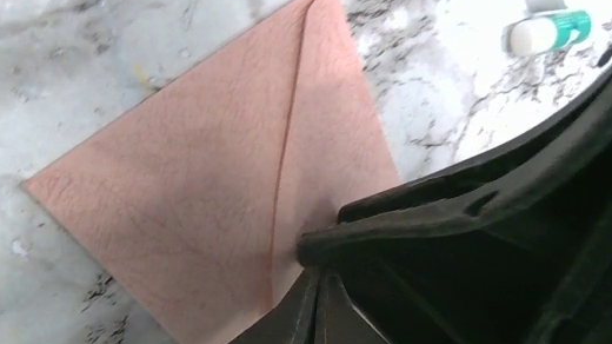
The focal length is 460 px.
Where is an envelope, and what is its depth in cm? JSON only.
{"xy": [192, 197], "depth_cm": 13.7}
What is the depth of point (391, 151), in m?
0.20
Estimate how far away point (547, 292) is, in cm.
10.6
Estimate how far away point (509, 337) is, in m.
0.12
